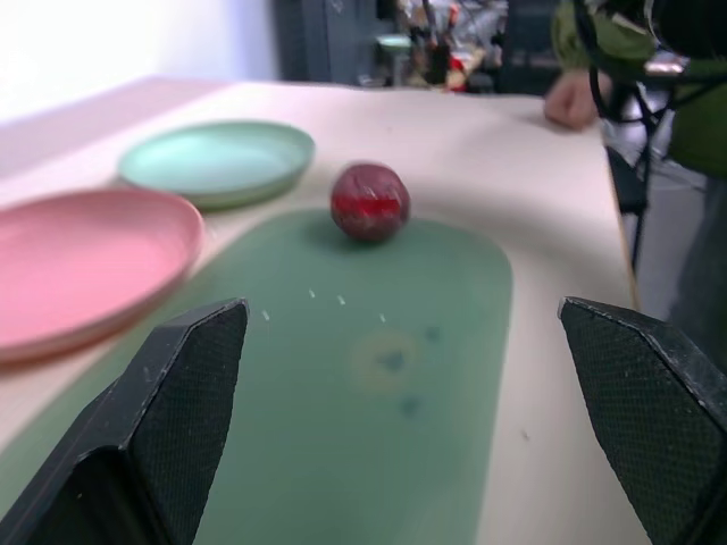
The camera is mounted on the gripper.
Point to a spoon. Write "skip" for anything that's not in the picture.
skip
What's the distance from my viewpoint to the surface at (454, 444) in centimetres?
20.2 centimetres
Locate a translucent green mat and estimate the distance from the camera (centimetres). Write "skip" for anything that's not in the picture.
(422, 376), 23.5 centimetres
